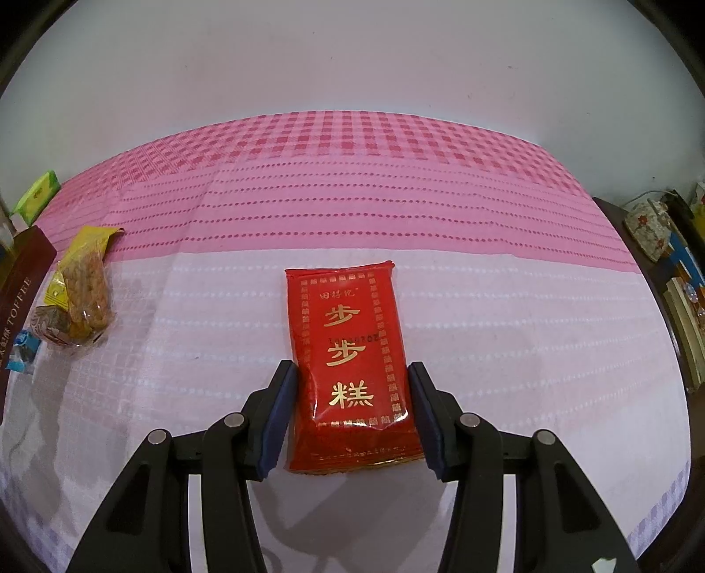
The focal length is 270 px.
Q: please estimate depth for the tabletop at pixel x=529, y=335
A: approx. 14.1 cm
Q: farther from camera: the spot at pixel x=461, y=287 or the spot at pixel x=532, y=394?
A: the spot at pixel x=461, y=287
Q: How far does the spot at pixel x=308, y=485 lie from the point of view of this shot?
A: approx. 9.7 cm
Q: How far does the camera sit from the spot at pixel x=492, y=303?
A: approx. 15.3 cm
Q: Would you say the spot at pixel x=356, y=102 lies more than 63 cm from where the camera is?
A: no
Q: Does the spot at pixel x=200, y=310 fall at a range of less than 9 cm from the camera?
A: no
